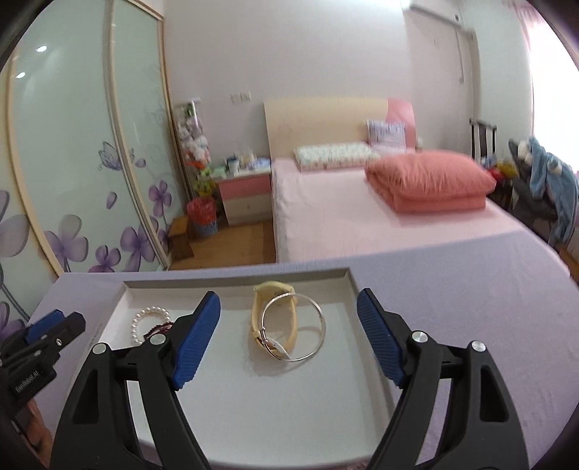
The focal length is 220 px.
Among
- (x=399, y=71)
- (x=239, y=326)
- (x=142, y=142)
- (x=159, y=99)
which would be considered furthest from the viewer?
(x=399, y=71)

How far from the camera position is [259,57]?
1.528 meters

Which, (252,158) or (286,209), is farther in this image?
(252,158)

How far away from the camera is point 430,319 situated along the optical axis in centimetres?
20.8

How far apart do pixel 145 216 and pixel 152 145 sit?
60.5 centimetres

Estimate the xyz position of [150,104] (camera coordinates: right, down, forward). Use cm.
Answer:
(-112.3, -105.3, 131.8)

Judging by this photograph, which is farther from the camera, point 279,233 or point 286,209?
point 286,209

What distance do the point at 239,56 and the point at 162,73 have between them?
0.734 m

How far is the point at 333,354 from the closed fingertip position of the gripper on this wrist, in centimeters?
11.4

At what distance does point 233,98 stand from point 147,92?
0.791 metres

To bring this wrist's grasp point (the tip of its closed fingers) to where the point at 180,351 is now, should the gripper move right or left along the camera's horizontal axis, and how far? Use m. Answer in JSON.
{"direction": "left", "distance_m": 0.040}

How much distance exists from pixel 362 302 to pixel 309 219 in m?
0.962

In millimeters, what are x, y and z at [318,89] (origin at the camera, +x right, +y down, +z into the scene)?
(272, -1333, 1731)

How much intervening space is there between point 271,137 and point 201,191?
0.813 m

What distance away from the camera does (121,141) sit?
3.312 feet

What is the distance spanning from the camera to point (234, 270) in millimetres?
281

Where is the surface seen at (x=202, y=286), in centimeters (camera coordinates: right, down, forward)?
(-11.5, 6.9, 27.7)

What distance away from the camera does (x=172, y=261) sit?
1.603 meters

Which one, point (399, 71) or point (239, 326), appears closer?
point (239, 326)

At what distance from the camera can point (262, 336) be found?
0.202 m

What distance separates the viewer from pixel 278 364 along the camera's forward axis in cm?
19.3

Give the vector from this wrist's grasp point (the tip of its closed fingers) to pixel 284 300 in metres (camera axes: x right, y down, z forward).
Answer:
(-0.006, 0.034, 0.105)

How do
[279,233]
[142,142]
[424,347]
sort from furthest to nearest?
[142,142], [279,233], [424,347]

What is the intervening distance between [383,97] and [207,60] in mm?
1725

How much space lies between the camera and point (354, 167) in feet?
5.317

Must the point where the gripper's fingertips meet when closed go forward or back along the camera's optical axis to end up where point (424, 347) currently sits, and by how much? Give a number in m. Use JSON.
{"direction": "back", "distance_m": 0.067}

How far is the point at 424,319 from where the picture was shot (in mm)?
210
